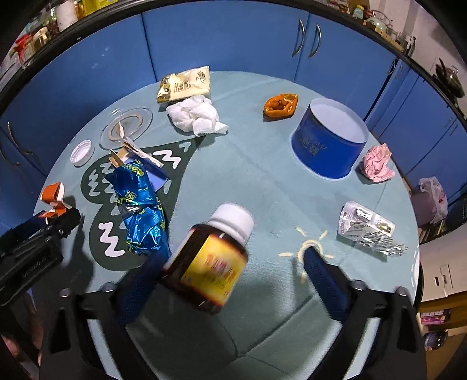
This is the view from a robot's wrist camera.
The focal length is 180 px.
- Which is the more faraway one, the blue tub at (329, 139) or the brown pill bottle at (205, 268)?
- The blue tub
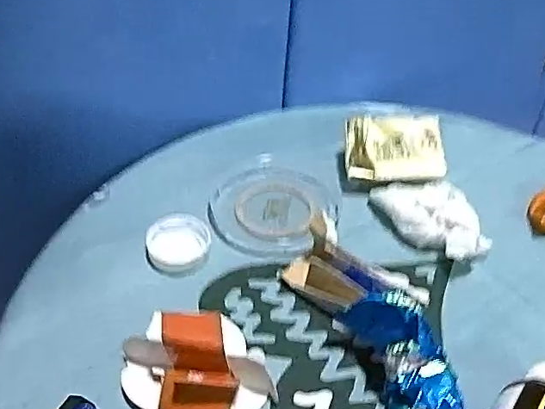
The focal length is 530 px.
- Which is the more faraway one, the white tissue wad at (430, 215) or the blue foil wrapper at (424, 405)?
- The white tissue wad
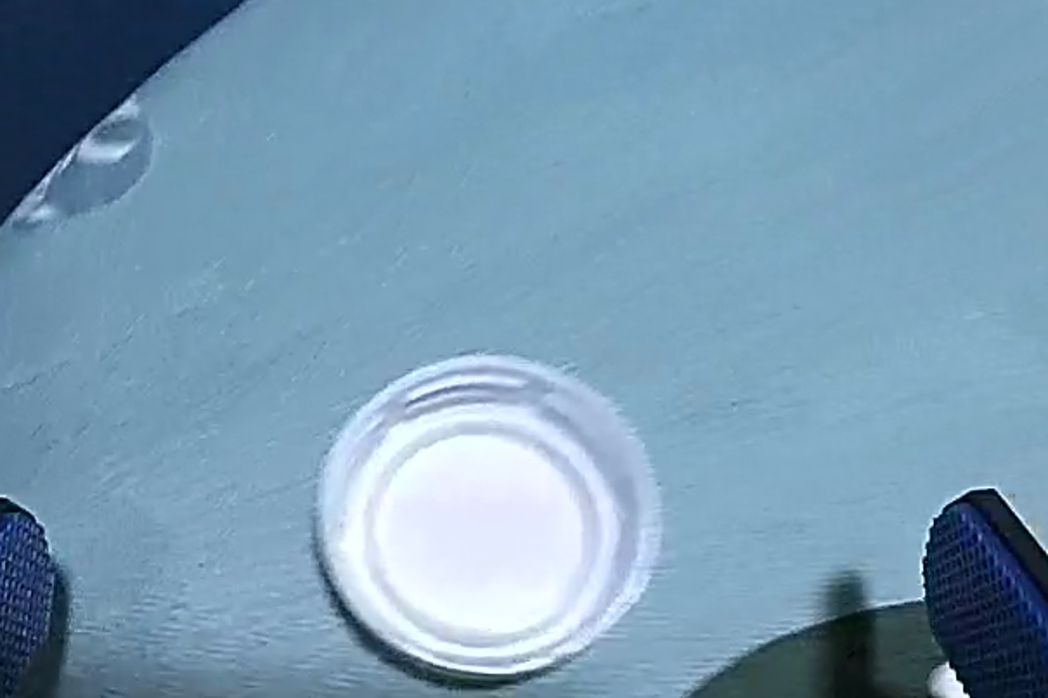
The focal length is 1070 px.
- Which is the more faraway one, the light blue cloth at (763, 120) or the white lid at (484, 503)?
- The light blue cloth
